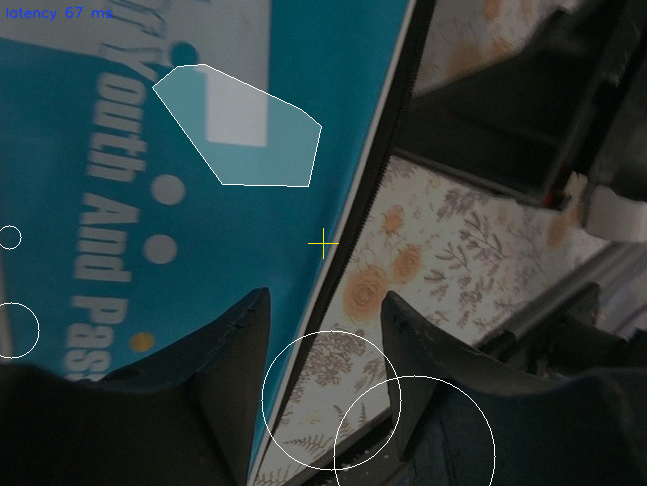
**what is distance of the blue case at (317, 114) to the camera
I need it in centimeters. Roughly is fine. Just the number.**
18

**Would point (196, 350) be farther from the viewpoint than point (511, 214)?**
no

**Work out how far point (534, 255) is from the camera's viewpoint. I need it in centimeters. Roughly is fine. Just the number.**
41

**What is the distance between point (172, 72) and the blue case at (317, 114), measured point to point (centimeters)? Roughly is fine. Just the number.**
6

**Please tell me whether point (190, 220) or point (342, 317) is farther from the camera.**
point (342, 317)

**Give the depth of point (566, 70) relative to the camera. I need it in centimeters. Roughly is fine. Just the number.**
17

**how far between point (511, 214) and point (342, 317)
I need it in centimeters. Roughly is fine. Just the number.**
20

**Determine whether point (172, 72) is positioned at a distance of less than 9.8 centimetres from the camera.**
no

